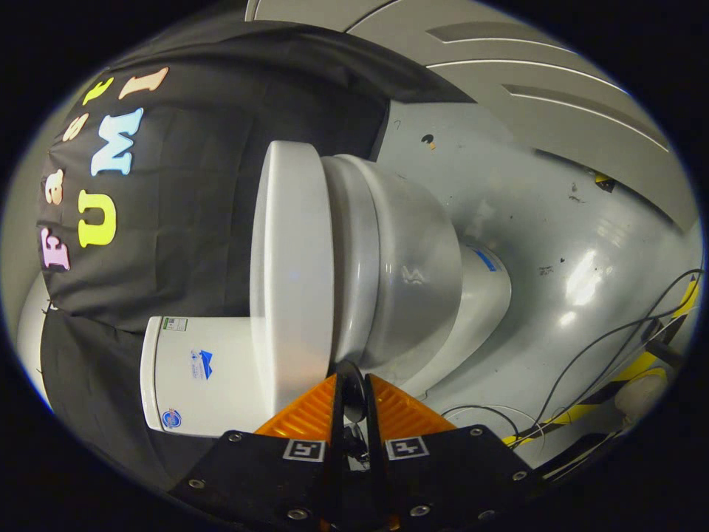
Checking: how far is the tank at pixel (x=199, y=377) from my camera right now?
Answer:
363mm
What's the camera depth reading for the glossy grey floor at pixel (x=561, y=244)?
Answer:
323mm
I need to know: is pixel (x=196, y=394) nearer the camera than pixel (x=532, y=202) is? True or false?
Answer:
True
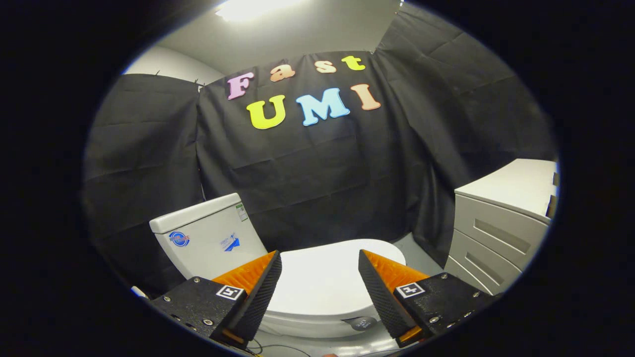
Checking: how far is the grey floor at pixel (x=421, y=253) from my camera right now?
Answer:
864mm
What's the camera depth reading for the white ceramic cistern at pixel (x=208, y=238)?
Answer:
342mm
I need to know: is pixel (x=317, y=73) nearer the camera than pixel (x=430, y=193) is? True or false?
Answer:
False
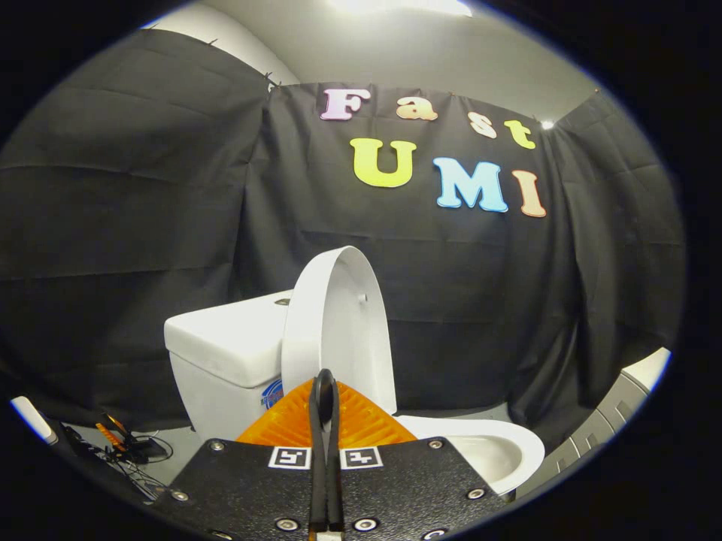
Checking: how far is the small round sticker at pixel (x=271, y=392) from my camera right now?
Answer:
149mm
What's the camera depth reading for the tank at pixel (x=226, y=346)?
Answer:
139mm
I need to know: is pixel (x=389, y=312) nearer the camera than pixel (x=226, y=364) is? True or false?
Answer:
False
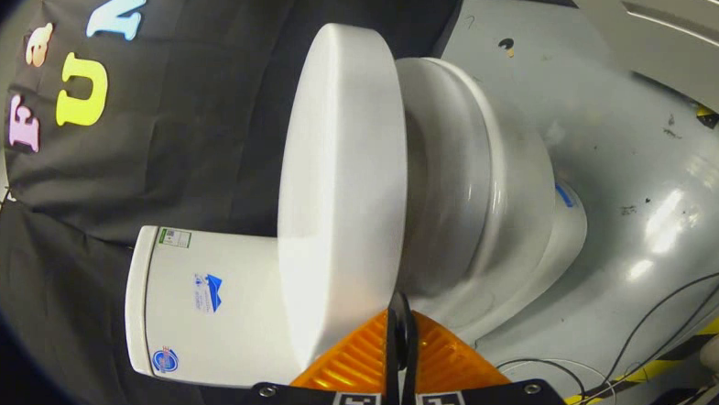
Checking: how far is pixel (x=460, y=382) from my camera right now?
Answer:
80mm
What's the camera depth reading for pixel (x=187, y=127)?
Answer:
935mm
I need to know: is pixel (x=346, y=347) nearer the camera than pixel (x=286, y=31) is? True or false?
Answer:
True
